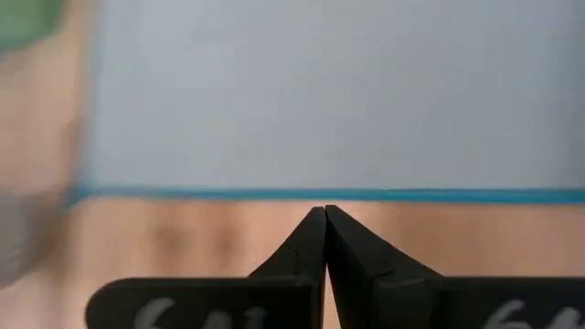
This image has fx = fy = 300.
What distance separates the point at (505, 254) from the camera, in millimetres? 124 millimetres
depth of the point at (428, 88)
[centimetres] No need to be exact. 14 centimetres
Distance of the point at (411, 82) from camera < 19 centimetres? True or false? true
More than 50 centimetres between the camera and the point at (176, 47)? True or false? false
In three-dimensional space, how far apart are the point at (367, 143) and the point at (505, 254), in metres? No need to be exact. 0.08 metres
